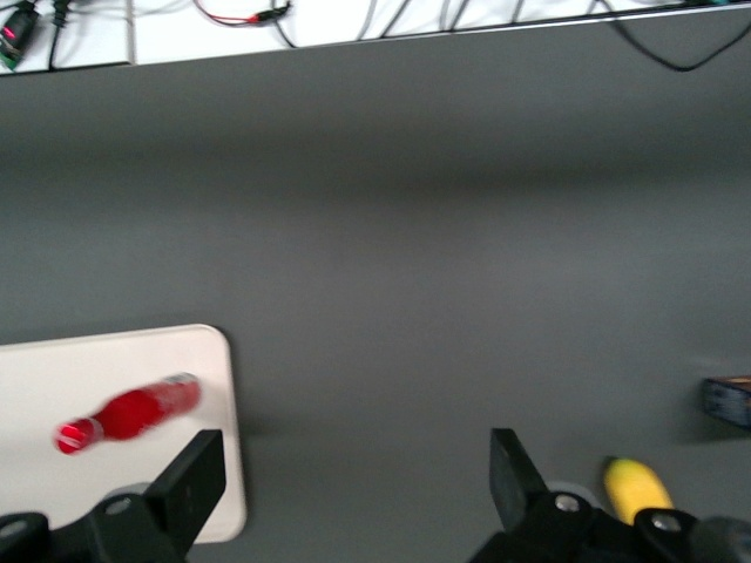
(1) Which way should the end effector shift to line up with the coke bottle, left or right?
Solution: left
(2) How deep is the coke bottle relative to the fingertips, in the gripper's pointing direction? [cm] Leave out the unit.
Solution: 27.5
